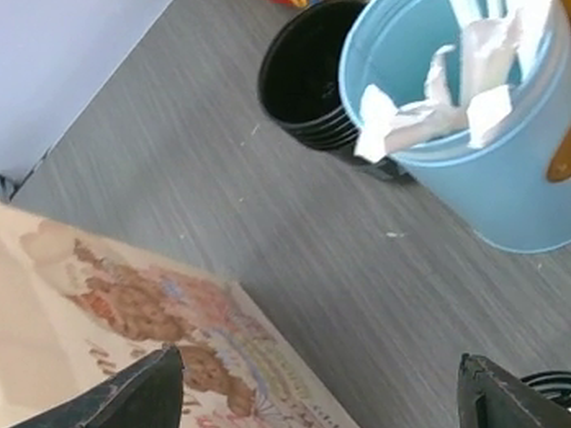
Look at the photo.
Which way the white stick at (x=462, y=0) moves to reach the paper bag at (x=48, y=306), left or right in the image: left.
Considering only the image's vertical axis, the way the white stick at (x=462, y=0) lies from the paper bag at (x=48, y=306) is up.
